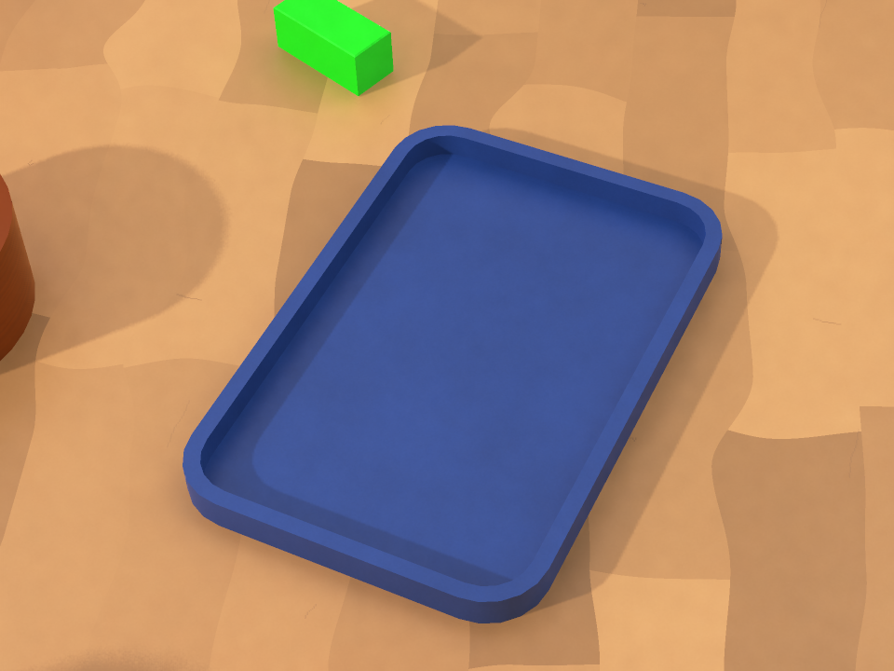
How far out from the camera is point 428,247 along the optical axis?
0.825m

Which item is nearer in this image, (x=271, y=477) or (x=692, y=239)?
(x=271, y=477)

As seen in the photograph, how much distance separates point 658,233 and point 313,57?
19.0cm

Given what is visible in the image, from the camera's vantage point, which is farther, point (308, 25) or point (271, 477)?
point (308, 25)

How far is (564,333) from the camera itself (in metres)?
0.791

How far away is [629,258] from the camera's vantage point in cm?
81.7

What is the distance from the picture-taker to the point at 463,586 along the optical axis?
0.698 metres

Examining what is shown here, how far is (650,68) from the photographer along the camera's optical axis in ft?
2.954

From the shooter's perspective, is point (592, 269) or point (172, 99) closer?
point (592, 269)

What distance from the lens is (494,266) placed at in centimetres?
81.7

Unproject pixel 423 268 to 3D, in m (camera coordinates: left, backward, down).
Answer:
(0.010, -0.817, -0.028)

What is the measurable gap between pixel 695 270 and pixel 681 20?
6.93 inches

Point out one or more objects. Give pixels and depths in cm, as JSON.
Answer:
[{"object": "block", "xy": [335, 42], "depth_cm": 88.3}]

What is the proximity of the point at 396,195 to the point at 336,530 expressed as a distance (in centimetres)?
17.9

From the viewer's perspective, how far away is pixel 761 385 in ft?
2.537

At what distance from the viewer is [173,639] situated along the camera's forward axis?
0.704 metres

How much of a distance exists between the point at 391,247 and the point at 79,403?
14.7cm

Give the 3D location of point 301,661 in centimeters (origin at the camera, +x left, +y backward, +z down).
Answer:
(5.2, -69.7, 11.7)
